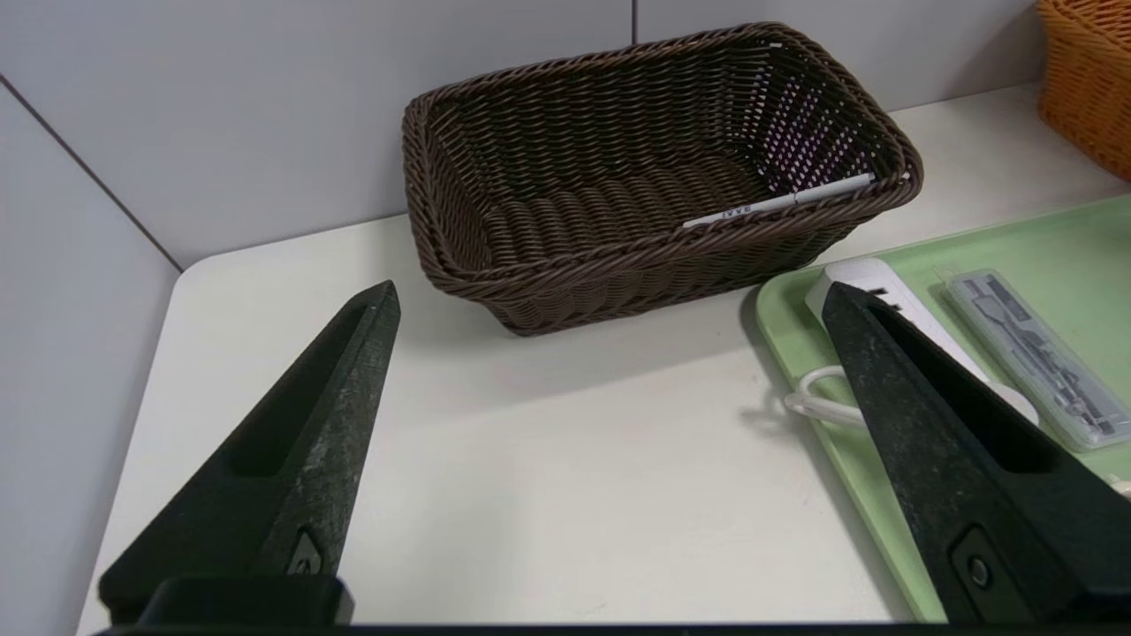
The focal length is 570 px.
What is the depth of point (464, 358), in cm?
39.2
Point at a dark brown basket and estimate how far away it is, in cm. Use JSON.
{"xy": [583, 151], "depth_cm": 45.6}
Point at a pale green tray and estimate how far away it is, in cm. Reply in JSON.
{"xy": [1058, 253], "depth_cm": 39.3}
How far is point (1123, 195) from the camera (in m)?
0.426
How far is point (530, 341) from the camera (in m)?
0.395
